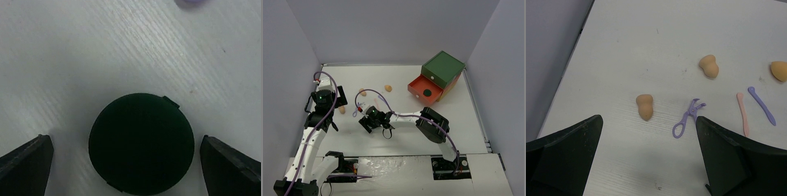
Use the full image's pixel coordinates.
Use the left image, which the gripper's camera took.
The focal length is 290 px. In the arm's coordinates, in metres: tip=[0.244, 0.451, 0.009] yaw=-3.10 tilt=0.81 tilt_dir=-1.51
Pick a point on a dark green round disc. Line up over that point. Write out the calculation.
Dark green round disc: pixel (143, 144)
Where the gripper would land: (124, 142)
Error right in the picture ≈ 0.009 m
Error up in the picture ≈ 0.001 m
Picture right, in the arm's axes = (cos(yaw), sin(yaw)) = (cos(-3.10), sin(-3.10)) = (-0.999, -0.042)
Picture up, in the arm's axes = (-sin(yaw), cos(yaw)) = (0.042, -0.999)
Move = error right × picture right + error up × picture up = 0.009 × (-0.999, -0.042) + 0.001 × (0.042, -0.999) = (-0.009, -0.001) m
New position = tip + move = (0.244, 0.451) + (-0.009, -0.001) = (0.235, 0.450) m
Length of the move = √((-0.009)² + (-0.001)²) = 0.009 m
Lined up before the move (within 0.02 m)? 0.009 < 0.02, so yes
